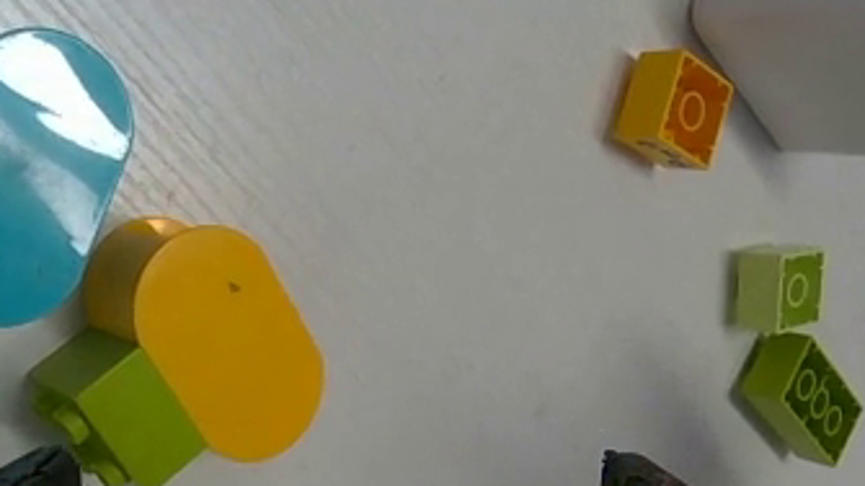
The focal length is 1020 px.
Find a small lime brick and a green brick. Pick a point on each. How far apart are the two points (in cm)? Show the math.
Small lime brick: at (96, 386), depth ≈ 22.8 cm
Green brick: at (796, 389), depth ≈ 42.0 cm
Gap in the image plane ≈ 23.8 cm
Depth gap = 42.0 - 22.8 = 19.2 cm
Distance = √(gap in the image plane² + depth gap²) = √(23.8² + 19.2²) = 30.6 cm
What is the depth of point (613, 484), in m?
0.140
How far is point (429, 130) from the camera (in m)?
0.310
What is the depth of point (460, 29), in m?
0.310
